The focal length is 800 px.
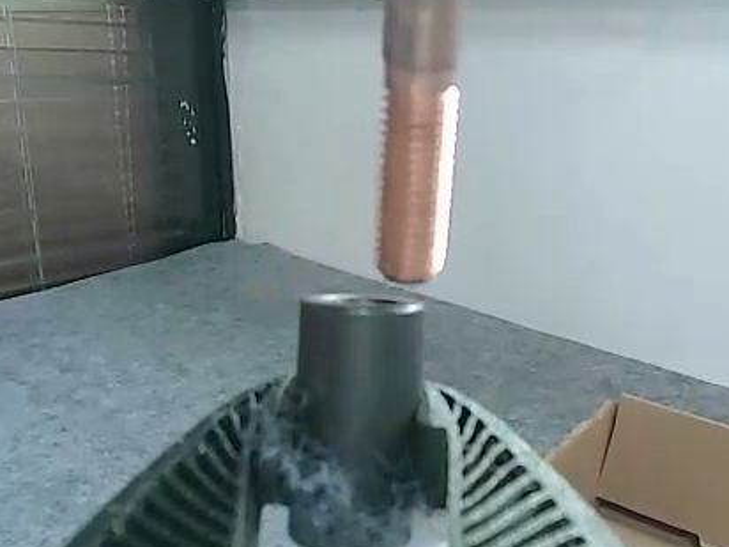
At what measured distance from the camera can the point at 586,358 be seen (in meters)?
0.529

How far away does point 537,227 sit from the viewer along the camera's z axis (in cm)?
56.4

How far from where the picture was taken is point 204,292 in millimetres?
680

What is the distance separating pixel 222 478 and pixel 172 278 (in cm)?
63.6

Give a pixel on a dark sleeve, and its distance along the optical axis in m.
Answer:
(360, 388), 0.105 m

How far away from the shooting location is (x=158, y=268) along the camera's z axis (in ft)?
2.459

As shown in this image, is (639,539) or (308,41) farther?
(308,41)

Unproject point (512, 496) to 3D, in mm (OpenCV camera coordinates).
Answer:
(18, 27, 96)

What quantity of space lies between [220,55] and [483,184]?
348mm

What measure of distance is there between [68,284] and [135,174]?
12.0 centimetres

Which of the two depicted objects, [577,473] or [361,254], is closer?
[577,473]

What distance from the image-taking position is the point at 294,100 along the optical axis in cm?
73.4

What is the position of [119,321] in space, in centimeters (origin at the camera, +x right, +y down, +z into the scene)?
(-18.8, 3.7, 62.7)

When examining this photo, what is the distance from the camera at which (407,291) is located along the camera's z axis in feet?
2.199

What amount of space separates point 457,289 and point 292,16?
0.953 ft

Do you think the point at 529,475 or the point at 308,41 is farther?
the point at 308,41

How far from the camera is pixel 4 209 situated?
0.688 metres

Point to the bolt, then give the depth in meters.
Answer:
(418, 85), 0.098 meters

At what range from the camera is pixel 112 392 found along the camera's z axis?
0.510m
